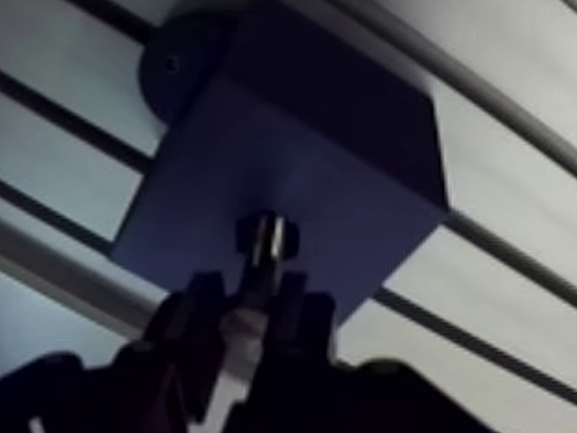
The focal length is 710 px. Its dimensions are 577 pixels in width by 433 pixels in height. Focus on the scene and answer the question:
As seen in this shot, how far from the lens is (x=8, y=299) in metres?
0.31

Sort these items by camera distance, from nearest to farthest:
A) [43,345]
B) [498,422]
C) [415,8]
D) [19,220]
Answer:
[415,8], [19,220], [43,345], [498,422]

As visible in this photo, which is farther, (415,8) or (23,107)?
(23,107)

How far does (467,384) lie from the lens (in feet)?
1.10

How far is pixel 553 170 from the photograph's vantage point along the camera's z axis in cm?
26.0

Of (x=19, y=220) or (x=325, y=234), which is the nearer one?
(x=325, y=234)

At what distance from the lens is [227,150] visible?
0.613 feet

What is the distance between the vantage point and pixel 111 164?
280mm

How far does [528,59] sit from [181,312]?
6.06 inches

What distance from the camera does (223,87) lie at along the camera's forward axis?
0.579ft

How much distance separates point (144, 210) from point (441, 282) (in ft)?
0.49

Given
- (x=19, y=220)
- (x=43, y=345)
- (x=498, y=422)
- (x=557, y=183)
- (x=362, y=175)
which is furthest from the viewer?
(x=498, y=422)

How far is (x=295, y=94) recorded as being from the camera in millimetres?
190

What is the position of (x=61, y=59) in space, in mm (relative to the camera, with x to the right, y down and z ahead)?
(-87, -59, 254)

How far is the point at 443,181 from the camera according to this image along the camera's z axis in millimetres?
203

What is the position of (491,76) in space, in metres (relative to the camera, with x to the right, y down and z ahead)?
(0.071, -0.050, 0.240)

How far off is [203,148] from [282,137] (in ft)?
0.07

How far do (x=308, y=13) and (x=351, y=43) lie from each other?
0.02 m

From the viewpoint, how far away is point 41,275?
0.32 metres

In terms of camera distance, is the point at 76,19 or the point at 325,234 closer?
the point at 325,234

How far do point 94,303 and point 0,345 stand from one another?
62mm

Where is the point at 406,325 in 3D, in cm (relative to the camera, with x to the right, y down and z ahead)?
(5.3, 5.0, 31.7)

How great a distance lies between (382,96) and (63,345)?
0.662ft
